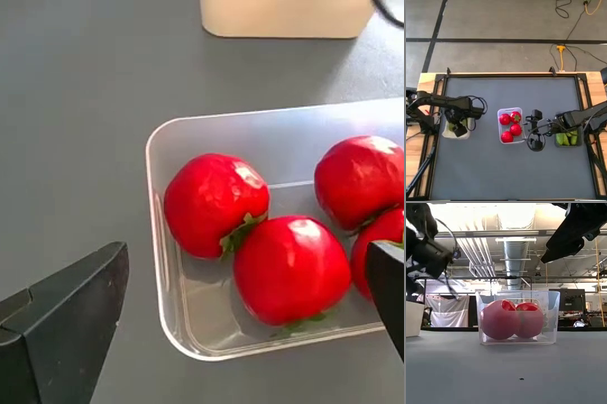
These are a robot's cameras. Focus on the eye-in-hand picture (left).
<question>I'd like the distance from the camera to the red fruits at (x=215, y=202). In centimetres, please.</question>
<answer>21.7 centimeters.</answer>
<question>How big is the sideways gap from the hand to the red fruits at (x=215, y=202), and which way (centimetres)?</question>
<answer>Left by 1.5 centimeters.</answer>
